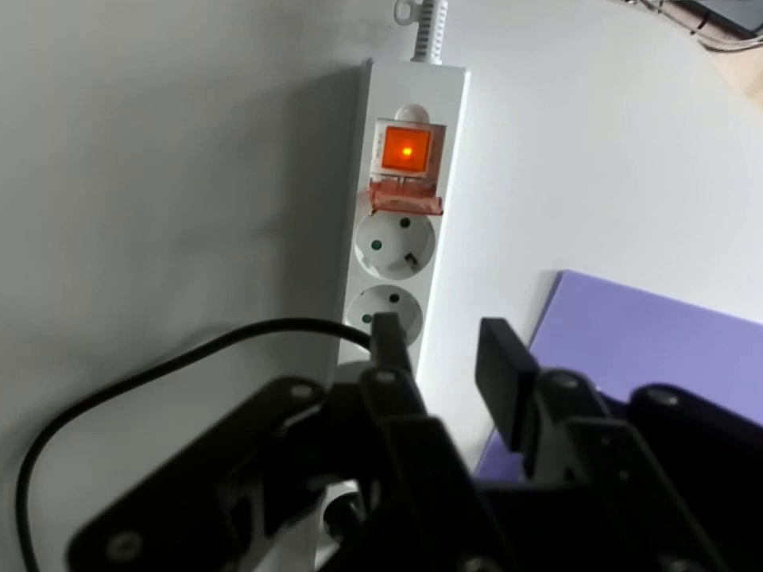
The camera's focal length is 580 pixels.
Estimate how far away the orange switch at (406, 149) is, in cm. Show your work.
Actual size ≈ 2.2 cm
Endpoints: (384, 147), (428, 152)
Size in the image = √((428 − 384)² + (152 − 147)²) = 44 px
Depth = focal length × actual size ÷ size in the image = 580 × 2.2 ÷ 44 = 29.0 cm
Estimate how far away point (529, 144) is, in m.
0.317
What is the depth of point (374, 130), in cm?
27.8
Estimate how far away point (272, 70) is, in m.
0.304
